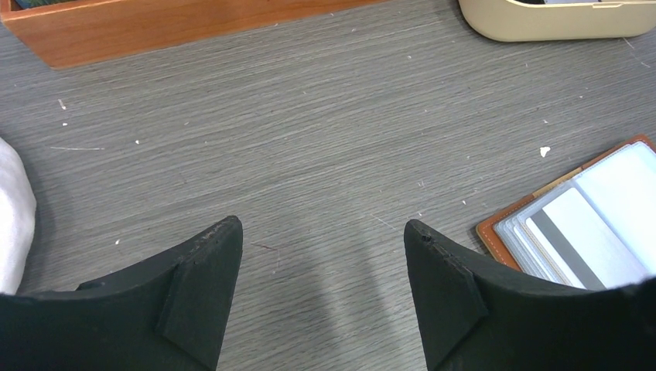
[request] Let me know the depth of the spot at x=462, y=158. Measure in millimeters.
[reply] about 251 mm
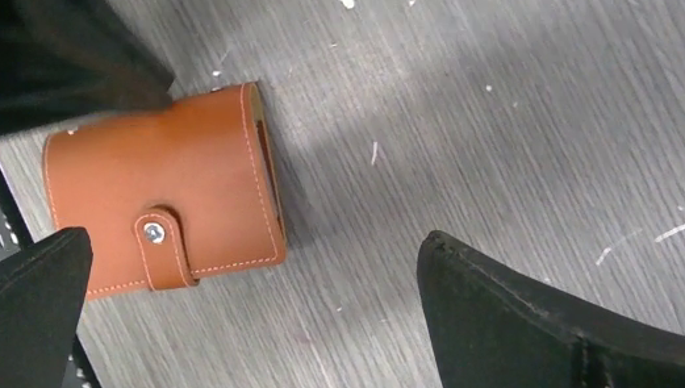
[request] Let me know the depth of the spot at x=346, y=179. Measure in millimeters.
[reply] about 242 mm
